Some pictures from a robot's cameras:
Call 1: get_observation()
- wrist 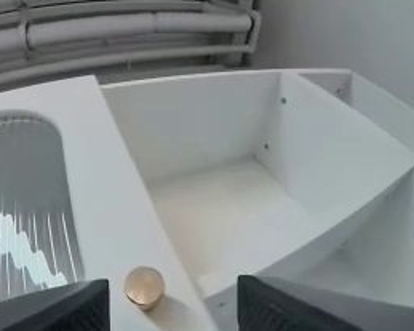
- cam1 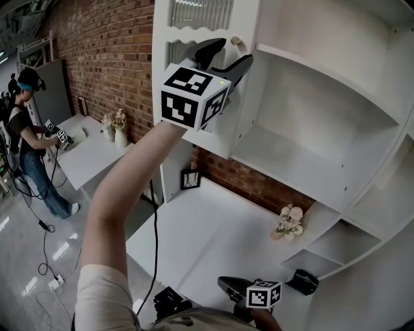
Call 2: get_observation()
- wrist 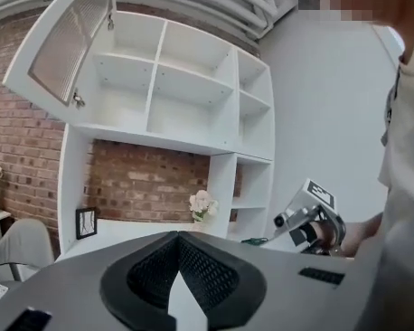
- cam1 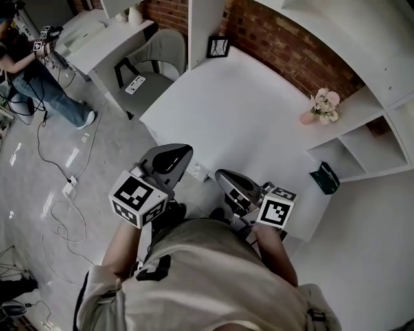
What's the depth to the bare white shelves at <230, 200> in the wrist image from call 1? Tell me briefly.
Estimated at 53.7 centimeters.

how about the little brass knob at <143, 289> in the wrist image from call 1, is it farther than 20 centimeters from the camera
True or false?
false

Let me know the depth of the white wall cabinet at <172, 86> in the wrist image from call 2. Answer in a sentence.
The white wall cabinet at <172, 86> in the wrist image from call 2 sits about 63.7 centimeters away.

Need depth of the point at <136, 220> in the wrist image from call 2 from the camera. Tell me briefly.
About 69.6 centimeters.

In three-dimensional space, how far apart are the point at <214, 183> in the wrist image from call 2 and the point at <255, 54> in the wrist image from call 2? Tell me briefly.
Best guess: 146.5 centimeters.

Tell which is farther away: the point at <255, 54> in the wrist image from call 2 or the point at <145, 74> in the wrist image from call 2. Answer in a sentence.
The point at <255, 54> in the wrist image from call 2, it's more distant.

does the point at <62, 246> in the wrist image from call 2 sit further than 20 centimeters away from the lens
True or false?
true

